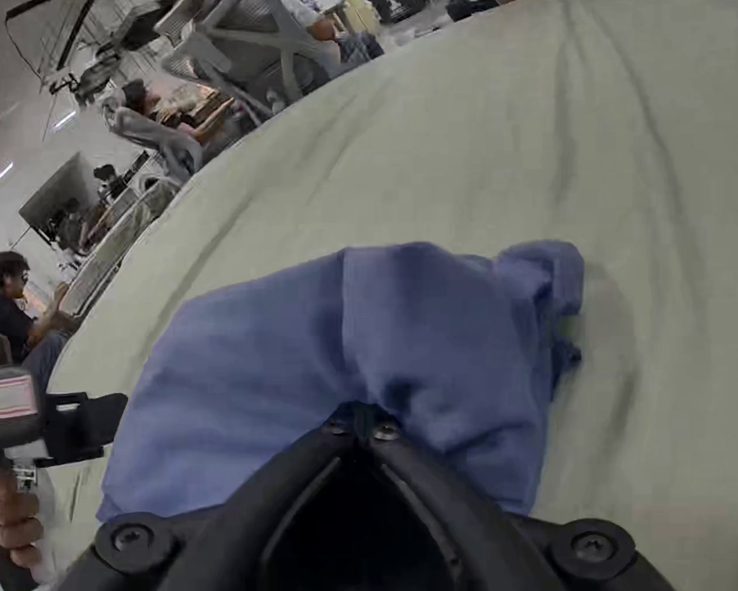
> What depth would a depth sensor at the camera report for the spot at [458, 405]? (Unit: meters)
0.10 m
> What distance separates the spot at [574, 335] from the camera? (Unit: meters)
0.11 m
> What distance is there between the spot at [436, 72] and the spot at [574, 335]? (Unit: meters)
0.43 m
> By what amount is the spot at [436, 72] deeper than the spot at [566, 368]? (Unit: meters)
0.28 m
